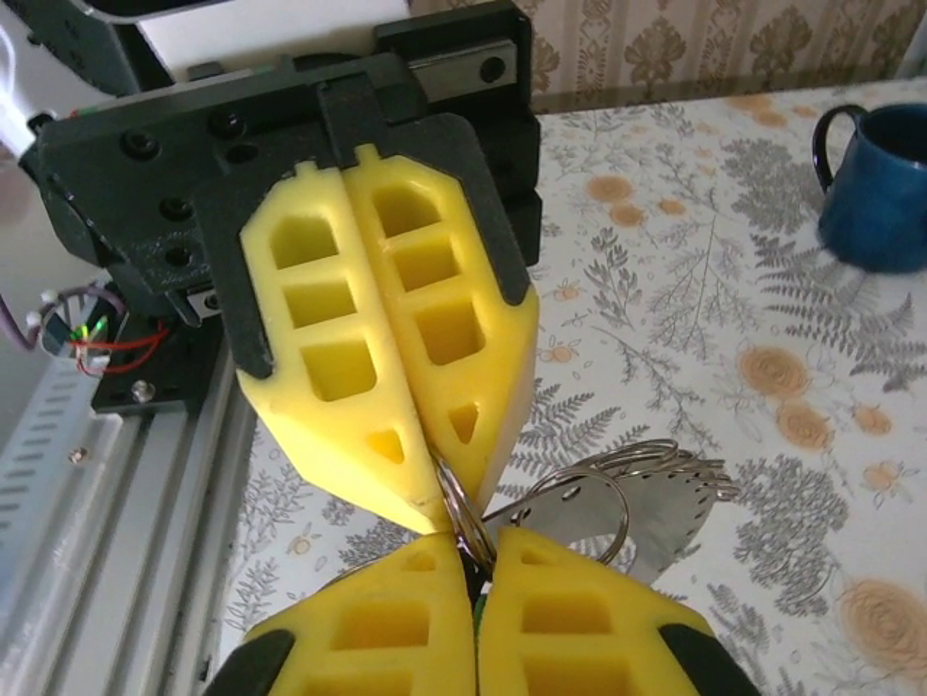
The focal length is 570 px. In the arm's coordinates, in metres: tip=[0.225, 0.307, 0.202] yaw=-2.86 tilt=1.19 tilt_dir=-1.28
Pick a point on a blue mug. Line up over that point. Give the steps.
Blue mug: pixel (874, 218)
Spot straight below the gripper: (474, 563)
Gap right in the image ≈ 0.269 m
Gap up in the image ≈ 0.274 m
Image right, in the arm's axes = (cos(yaw), sin(yaw)) = (cos(-2.86), sin(-2.86)) = (-0.961, -0.278)
Image up, in the arm's axes = (-sin(yaw), cos(yaw)) = (0.278, -0.961)
Move = gap right × image right + gap up × image up = 0.269 × (-0.961, -0.278) + 0.274 × (0.278, -0.961) = (-0.182, -0.338) m
Target = tip + move = (0.225, 0.307) + (-0.182, -0.338) = (0.043, -0.031) m
Length of the move = √((-0.182)² + (-0.338)²) = 0.384 m
Lined up before moving (within 0.02 m)? 0.384 ≥ 0.02, so no
